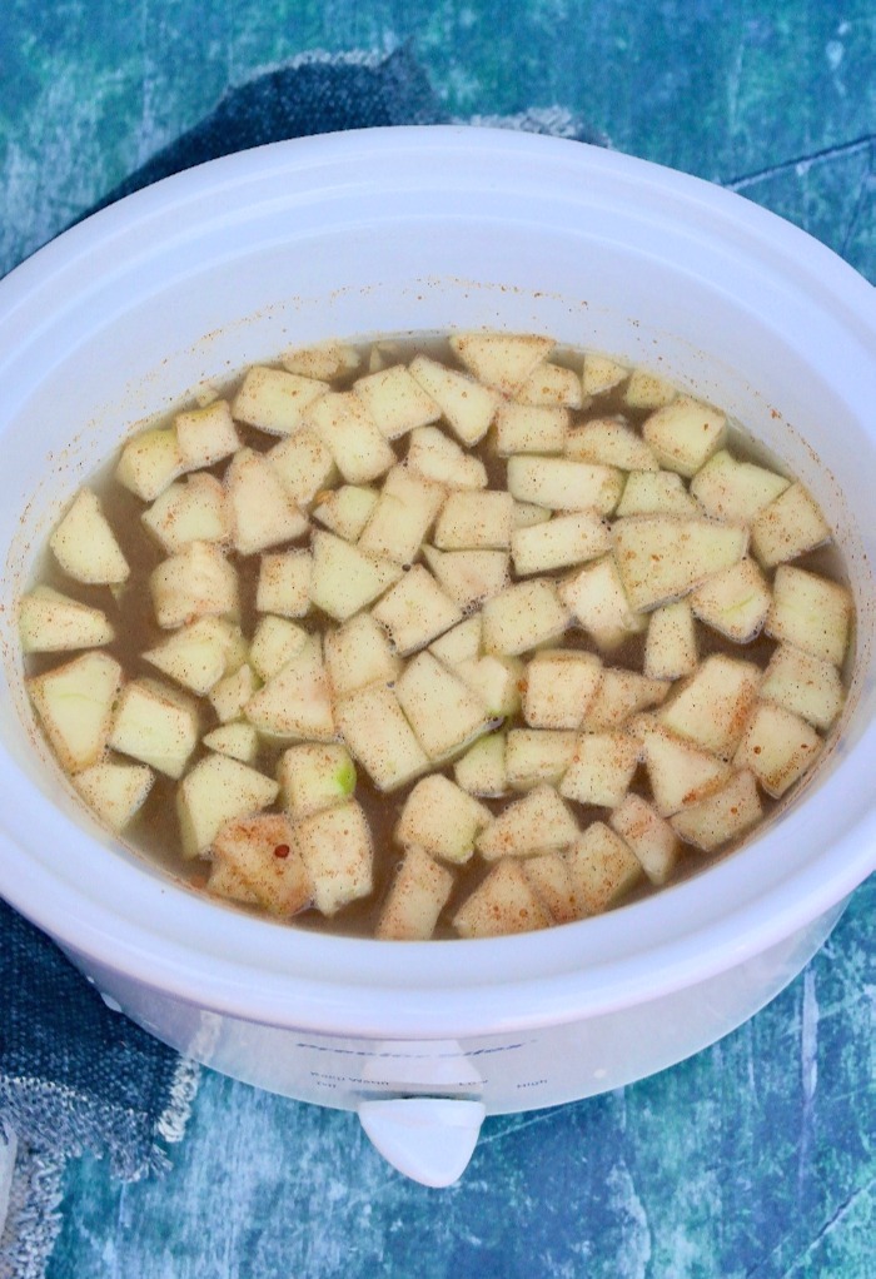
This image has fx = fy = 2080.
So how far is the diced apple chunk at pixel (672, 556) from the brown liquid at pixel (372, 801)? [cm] 12.1 cm
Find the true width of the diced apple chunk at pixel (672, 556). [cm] 2.5 cm
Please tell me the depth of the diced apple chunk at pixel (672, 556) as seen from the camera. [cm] 64.3 cm
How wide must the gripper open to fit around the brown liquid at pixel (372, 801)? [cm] 25.2 cm
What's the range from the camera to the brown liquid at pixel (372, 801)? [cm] 61.9 cm
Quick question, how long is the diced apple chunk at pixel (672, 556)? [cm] 4.1 cm
